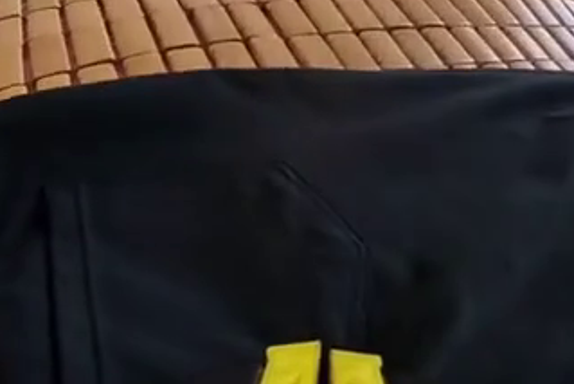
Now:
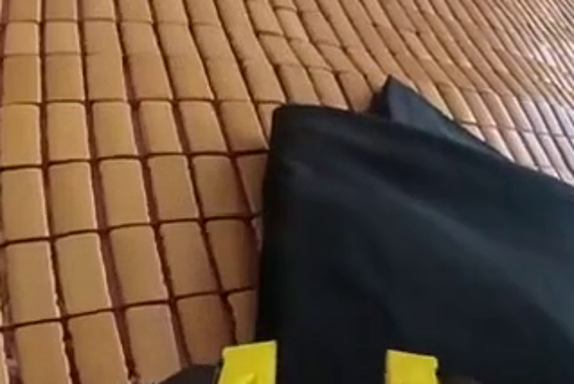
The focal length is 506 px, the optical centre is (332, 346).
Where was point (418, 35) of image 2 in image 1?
out of view
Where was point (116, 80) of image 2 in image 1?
[11, 68]
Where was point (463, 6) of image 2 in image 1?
out of view
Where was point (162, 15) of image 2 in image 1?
out of view
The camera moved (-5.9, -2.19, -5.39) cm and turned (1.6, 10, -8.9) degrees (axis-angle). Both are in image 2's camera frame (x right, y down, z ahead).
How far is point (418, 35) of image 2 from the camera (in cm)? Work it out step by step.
In image 1: out of view, so can't triangulate
Depth ≈ 40.1 cm
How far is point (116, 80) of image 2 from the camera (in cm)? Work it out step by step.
In image 1: (11, 68)
Lens distortion: too large to triangulate
Depth ≈ 24.0 cm
